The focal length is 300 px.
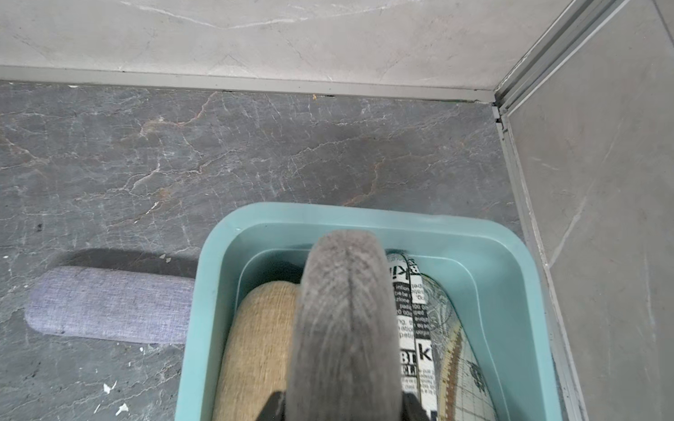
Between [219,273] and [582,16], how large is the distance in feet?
1.64

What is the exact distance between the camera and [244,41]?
401mm

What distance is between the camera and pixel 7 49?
0.38 m

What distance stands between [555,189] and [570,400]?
283mm

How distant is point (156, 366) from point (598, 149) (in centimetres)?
57.8

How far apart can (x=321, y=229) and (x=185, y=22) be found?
31.9 cm

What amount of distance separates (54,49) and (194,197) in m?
0.24

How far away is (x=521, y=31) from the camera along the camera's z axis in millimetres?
417

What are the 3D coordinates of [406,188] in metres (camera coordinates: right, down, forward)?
(0.096, -0.026, 0.417)

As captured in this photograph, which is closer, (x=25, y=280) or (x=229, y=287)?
(x=229, y=287)

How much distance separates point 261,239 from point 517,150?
495 mm

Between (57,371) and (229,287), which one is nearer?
(229,287)

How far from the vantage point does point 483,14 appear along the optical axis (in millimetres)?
390

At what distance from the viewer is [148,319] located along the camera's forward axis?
0.29 meters

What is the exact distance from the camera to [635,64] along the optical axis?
352mm

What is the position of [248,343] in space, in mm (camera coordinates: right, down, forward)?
(-50, 71, 169)

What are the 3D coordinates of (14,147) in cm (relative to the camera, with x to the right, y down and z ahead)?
(-36.4, -6.5, 35.8)

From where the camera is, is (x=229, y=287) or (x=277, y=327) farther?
(x=229, y=287)

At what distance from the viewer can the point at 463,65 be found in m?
0.46

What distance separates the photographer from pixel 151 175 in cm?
37.1

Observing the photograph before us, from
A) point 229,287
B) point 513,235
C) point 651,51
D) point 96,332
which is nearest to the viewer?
point 229,287

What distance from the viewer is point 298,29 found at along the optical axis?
0.39m

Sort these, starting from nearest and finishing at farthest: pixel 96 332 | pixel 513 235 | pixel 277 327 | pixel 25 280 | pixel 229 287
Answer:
pixel 277 327, pixel 229 287, pixel 513 235, pixel 96 332, pixel 25 280
